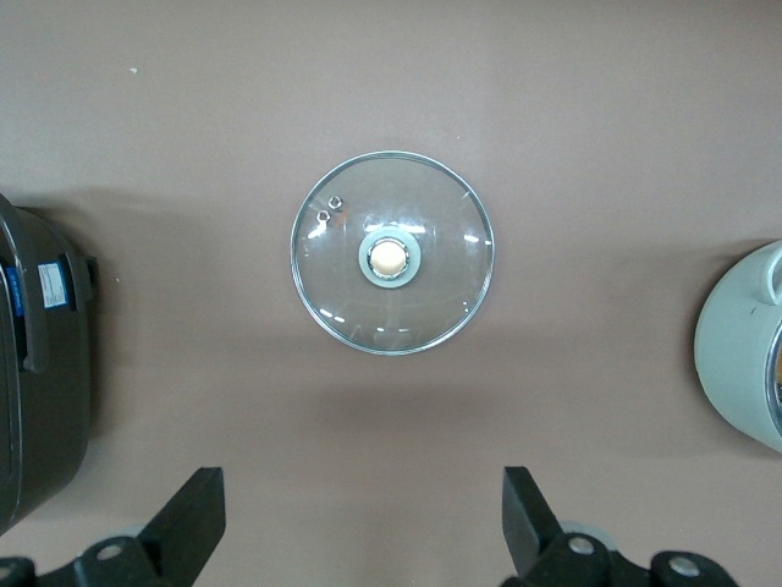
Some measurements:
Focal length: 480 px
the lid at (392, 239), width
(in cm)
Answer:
23.9
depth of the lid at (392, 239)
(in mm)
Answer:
515
